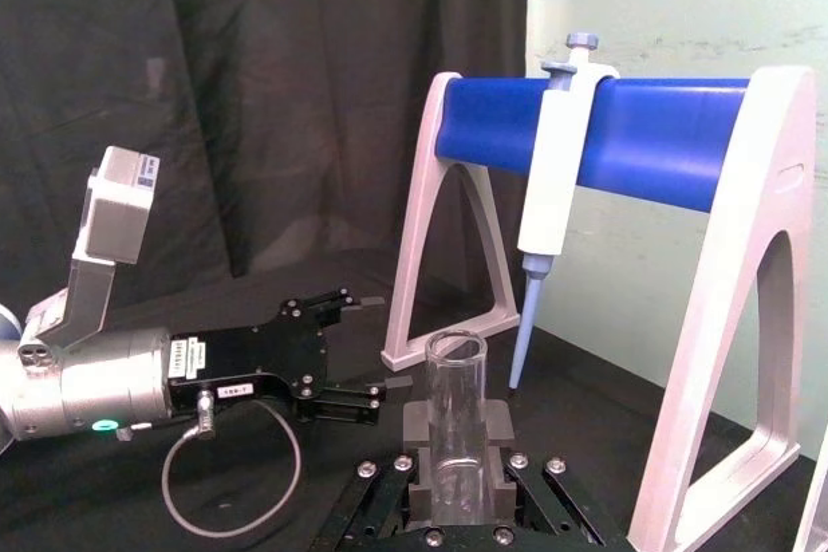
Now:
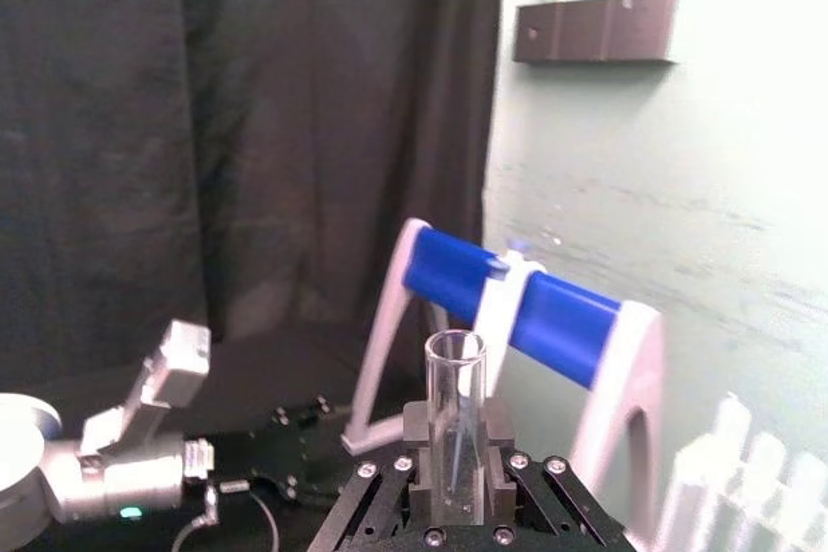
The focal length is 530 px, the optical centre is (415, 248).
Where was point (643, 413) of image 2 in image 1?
[789, 238]
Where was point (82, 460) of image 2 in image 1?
[23, 354]
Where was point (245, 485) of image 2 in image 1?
[248, 388]
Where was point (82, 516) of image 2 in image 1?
[40, 429]
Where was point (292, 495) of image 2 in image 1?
[308, 394]
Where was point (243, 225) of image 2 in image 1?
[253, 140]
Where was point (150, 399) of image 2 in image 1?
[84, 254]
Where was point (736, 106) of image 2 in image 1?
out of view
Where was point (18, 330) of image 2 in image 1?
[17, 268]
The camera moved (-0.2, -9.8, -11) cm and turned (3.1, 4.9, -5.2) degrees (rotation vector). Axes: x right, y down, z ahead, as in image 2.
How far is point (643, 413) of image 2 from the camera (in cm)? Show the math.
Match in image 1: (789, 238)
Lens distortion: small
Corrected for the turn = (789, 238) rotated by (-3.1, -4.9, 5.2) degrees = (724, 297)
Disparity in y = 297 - 413 = -116 px
Pixels from centre = 297 - 248 = 49 px
Depth = (focal length * move down - pixels from centre * move ahead) / disparity = (530 * (-9.8) - 49 * (-11)) / (-116) = (-5194 - (-539)) / (-116) = -4655 / (-116) = 40.1 cm
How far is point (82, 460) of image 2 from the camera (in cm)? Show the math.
Match in image 1: (23, 354)
Lens distortion: small
Corrected for the turn = (23, 354) rotated by (-3.1, -4.9, 5.2) degrees = (-67, 352)
Disparity in x = -67 - 82 = -149 px
Pixels from centre = -67 - 415 = -482 px
Depth = (focal length * move right - pixels from centre * move ahead) / disparity = (530 * (-0.2) - (-482) * (-11)) / (-149) = (-106 - 5302) / (-149) = -5408 / (-149) = 36.3 cm
